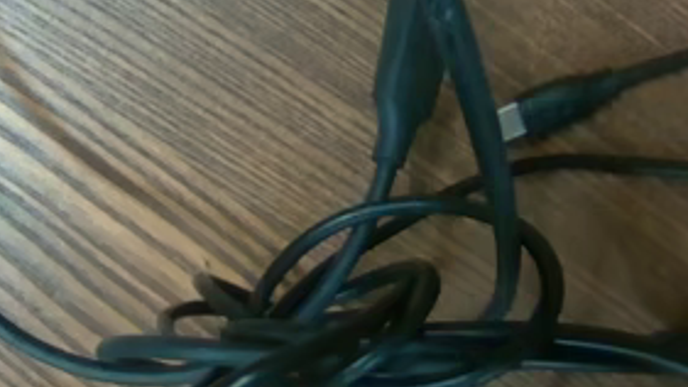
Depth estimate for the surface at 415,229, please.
Roughly 196 mm from the viewpoint.

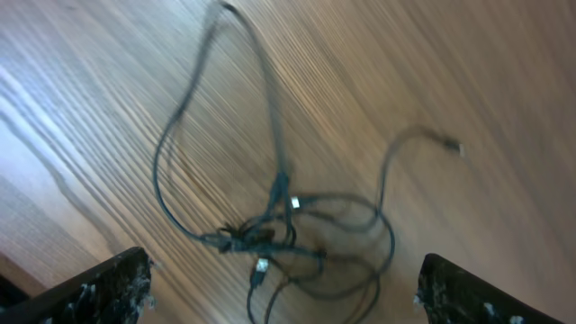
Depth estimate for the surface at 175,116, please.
Roughly 288 mm from the viewpoint.

